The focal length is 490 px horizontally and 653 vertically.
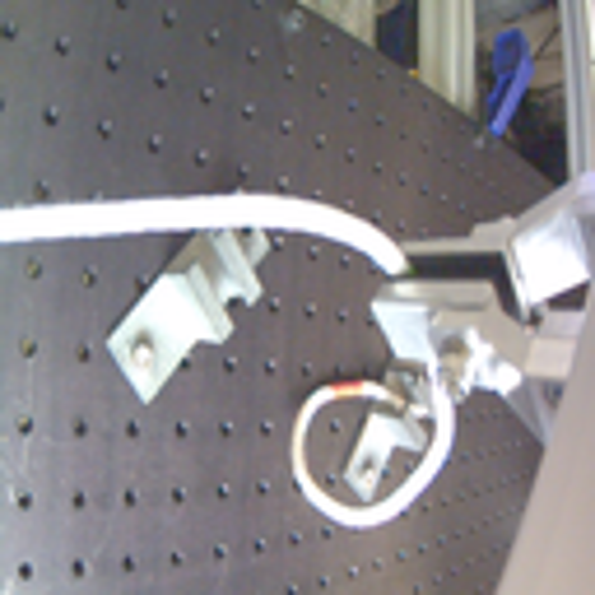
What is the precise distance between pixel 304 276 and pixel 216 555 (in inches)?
4.97

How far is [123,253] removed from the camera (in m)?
0.216

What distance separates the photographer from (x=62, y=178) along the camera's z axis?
7.77 inches

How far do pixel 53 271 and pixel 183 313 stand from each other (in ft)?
0.208

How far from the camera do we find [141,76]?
218 mm

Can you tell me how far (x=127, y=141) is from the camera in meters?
0.215

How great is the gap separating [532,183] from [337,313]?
0.286 metres

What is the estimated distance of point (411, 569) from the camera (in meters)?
0.347

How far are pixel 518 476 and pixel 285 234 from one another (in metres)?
0.332

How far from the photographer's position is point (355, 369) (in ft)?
1.009

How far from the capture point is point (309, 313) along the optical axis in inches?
11.31

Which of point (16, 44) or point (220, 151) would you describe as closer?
point (16, 44)

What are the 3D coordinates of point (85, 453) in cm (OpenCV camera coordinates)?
(-9.3, 5.1, 20.5)

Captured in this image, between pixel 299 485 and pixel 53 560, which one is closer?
pixel 53 560

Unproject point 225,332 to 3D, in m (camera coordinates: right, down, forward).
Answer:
(-0.031, 0.010, 0.217)

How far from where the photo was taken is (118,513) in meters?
0.214

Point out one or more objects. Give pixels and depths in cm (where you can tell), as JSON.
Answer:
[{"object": "fixture", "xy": [188, 304], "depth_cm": 22.1}, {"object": "cable", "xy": [234, 220]}]

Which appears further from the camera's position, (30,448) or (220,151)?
(220,151)
